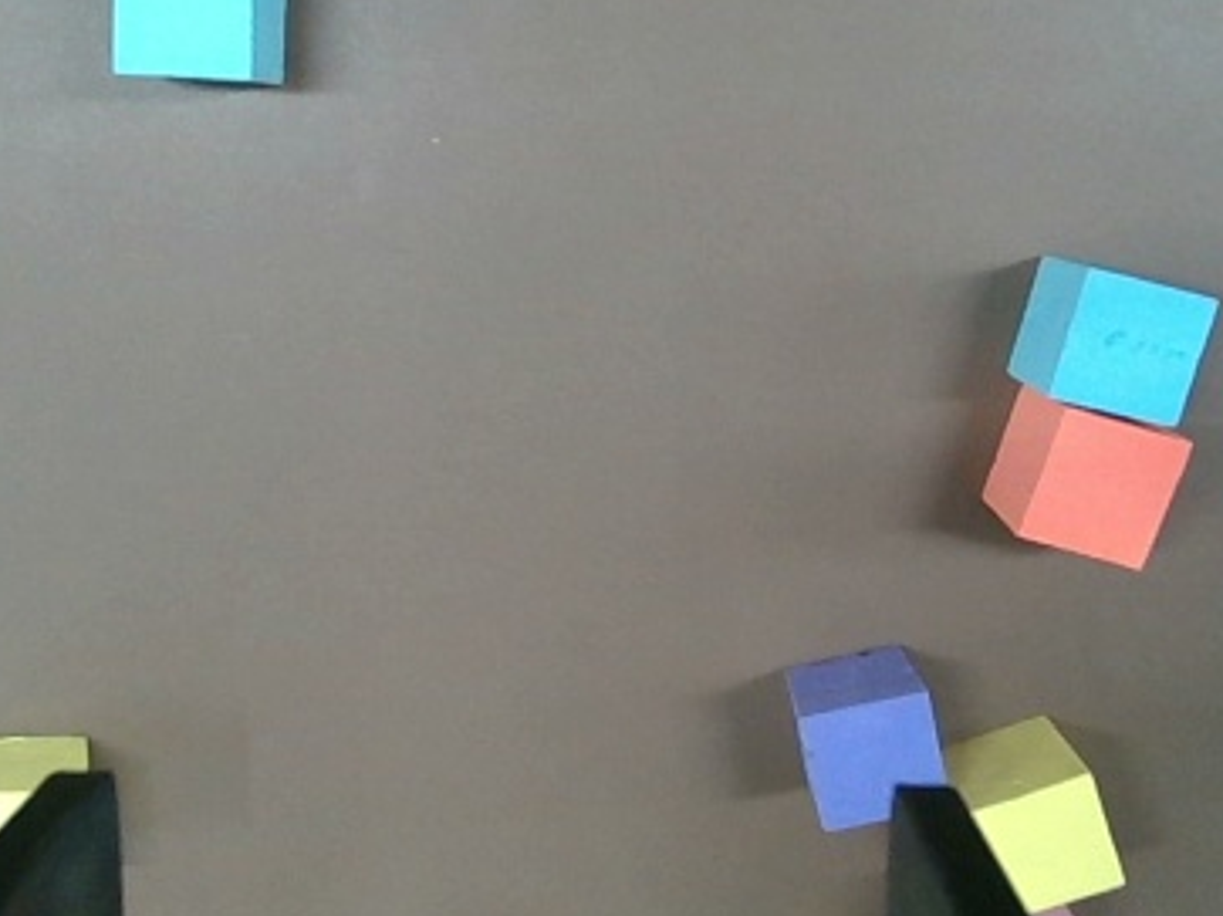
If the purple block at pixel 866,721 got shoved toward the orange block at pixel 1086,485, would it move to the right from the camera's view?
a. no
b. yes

b

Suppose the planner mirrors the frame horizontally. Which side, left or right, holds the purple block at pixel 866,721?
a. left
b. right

a

